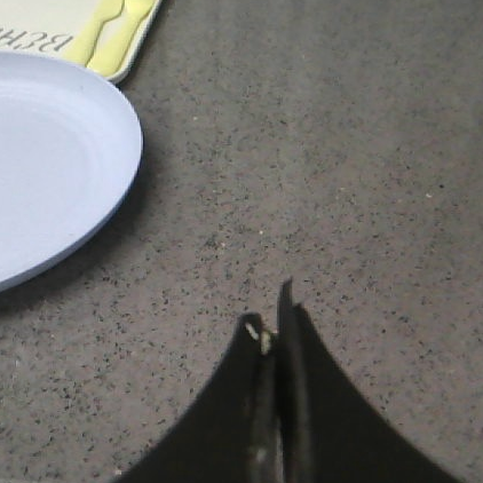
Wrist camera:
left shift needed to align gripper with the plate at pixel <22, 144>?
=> Yes.
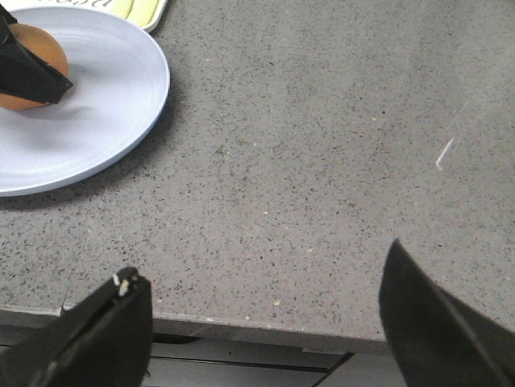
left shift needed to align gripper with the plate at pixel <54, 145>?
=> Yes.
